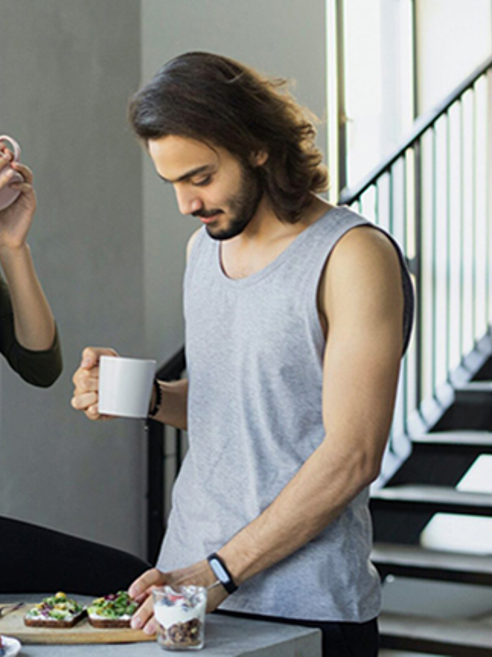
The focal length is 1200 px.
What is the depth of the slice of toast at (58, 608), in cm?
158.8
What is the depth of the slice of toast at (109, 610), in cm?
157.6
